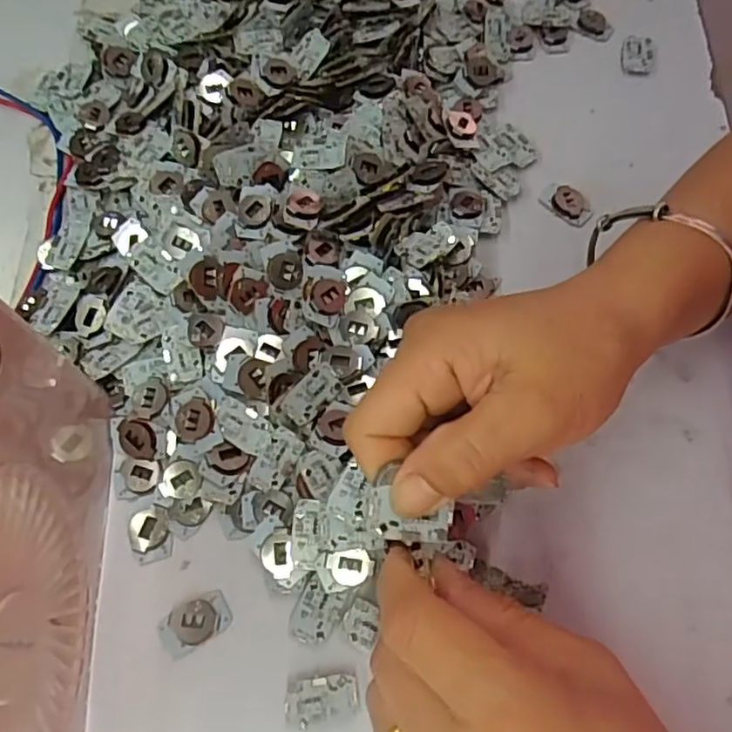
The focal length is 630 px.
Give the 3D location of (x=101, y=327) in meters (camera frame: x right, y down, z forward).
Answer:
(-0.133, -0.020, 0.315)

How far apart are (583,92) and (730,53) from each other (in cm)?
41.2

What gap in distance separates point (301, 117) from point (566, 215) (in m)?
0.163

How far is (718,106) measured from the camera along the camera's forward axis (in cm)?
38.2

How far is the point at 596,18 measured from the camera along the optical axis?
1.328ft

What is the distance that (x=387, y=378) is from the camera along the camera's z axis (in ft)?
0.714

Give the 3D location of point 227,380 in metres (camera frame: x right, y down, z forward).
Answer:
(-0.066, 0.007, 0.298)

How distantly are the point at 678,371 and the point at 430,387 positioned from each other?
0.173 meters

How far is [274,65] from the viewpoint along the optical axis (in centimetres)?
36.8

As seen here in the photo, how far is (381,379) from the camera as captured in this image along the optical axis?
21.9cm

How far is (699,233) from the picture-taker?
0.254 meters

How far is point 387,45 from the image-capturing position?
15.13 inches

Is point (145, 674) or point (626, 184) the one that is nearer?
point (145, 674)

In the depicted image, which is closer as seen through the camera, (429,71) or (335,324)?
(335,324)

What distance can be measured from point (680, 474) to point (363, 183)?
22.0 cm

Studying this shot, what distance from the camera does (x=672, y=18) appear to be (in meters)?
0.405

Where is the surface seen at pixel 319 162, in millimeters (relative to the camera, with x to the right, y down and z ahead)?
(-25, -109, 336)

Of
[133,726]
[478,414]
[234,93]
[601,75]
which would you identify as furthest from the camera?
[601,75]

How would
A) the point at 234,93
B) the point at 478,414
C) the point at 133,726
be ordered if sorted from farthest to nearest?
the point at 234,93
the point at 133,726
the point at 478,414

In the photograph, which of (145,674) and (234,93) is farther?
(234,93)

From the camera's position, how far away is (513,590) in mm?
281

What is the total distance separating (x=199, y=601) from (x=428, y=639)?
13.4 cm

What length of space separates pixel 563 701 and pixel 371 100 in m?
0.316
